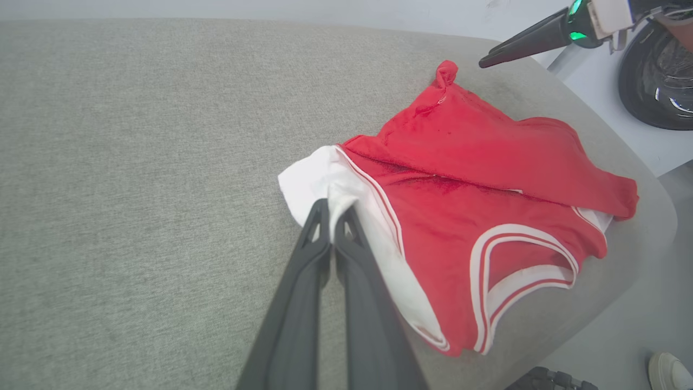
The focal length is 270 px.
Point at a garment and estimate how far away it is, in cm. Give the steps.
Position in the image: (470, 184)
Edges: (384, 125), (557, 286)
Span in pixels = √((557 − 384)² + (286 − 125)²) = 236 px
Actual span ≈ 23.5 cm
Distance = focal length × actual span / span in pixels = 270 × 23.5 / 236 = 26.9 cm
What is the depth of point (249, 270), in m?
0.184
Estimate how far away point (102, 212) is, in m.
0.177
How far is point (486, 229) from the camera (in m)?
0.254
